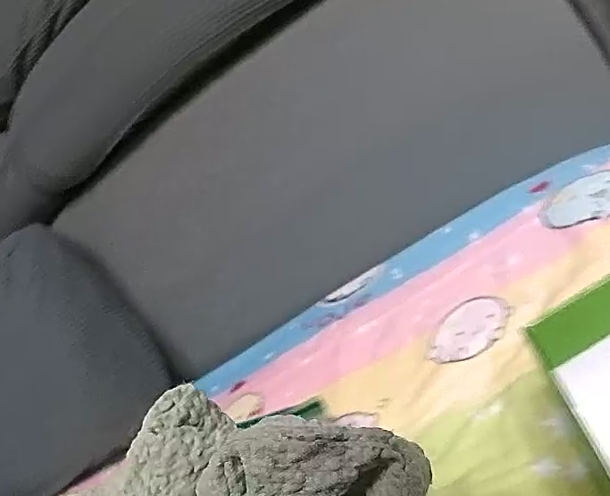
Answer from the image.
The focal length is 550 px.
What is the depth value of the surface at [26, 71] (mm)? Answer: 711 millimeters
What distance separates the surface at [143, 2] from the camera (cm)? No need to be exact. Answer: 63 centimeters
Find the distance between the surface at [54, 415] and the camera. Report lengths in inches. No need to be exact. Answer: 25 inches
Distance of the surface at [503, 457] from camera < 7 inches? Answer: no
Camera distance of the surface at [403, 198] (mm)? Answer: 655 millimeters
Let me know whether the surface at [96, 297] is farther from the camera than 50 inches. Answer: no
